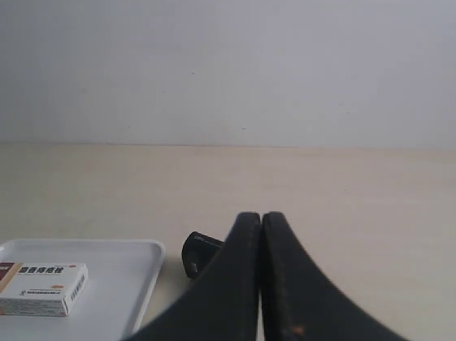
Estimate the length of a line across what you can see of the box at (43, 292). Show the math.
Real size ≈ 6.4 cm
Opposite edges: (43, 263), (43, 315)
Size in the image = 315 − 263 = 52 px
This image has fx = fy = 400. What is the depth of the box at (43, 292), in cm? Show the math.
Distance = focal length × real size / size in the image = 400 × 6.4 / 52 = 49.2 cm
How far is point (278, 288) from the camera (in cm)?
7.8
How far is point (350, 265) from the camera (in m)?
0.55
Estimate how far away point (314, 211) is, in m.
0.65
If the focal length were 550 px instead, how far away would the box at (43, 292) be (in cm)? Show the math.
Distance = focal length × real size / size in the image = 550 × 6.4 / 52 = 67.7 cm
